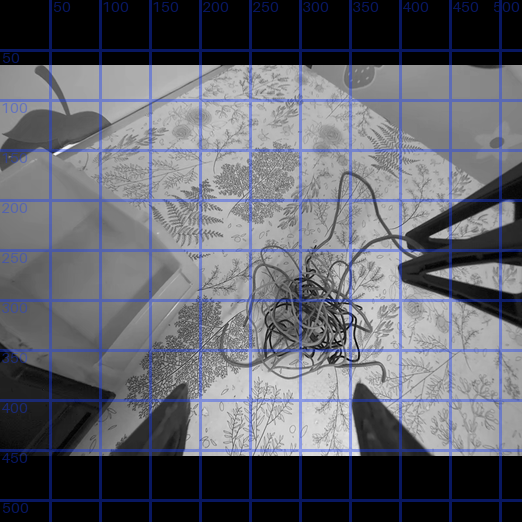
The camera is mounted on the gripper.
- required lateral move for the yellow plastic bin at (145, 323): left
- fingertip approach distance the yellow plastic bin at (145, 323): 0.095 m
